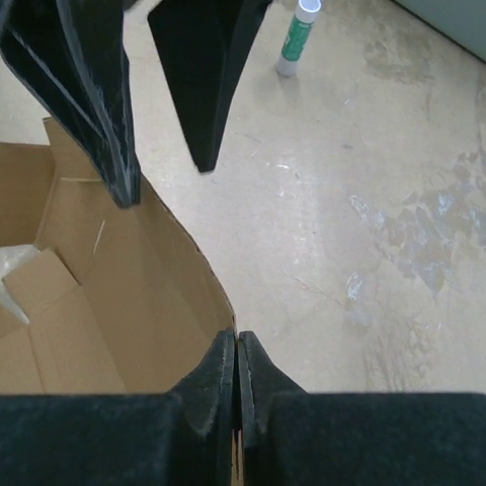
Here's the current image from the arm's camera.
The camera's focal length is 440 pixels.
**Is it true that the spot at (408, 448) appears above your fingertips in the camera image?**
No.

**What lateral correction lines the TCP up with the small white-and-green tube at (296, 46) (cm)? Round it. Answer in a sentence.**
Taken left-right from the claw, the small white-and-green tube at (296, 46) is located 5 centimeters right.

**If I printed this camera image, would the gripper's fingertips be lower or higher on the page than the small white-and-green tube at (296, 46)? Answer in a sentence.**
In the camera image, the gripper's fingertips appear lower than the small white-and-green tube at (296, 46).

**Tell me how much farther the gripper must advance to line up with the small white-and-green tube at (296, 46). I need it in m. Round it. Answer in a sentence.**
The small white-and-green tube at (296, 46) lies ahead of the gripper tips, along the gripper axis, by 0.33 meters.

